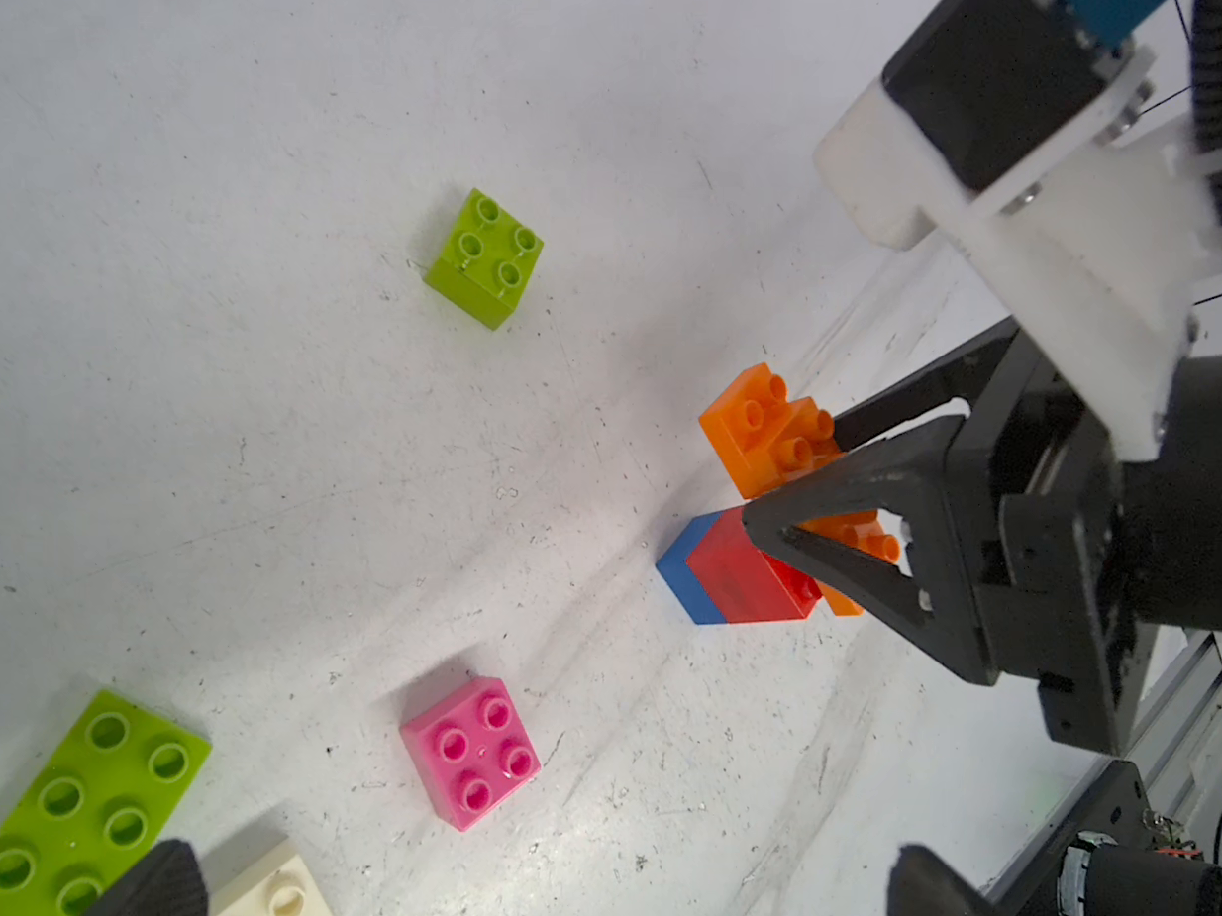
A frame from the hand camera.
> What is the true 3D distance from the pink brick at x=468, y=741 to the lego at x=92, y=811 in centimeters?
Measured in 3D, the distance from the pink brick at x=468, y=741 to the lego at x=92, y=811 is 9.6 cm.
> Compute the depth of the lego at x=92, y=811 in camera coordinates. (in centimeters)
The lego at x=92, y=811 lies at roughly 16.3 cm from the camera.
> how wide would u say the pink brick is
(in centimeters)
The width across the pink brick works out to 3.4 cm.
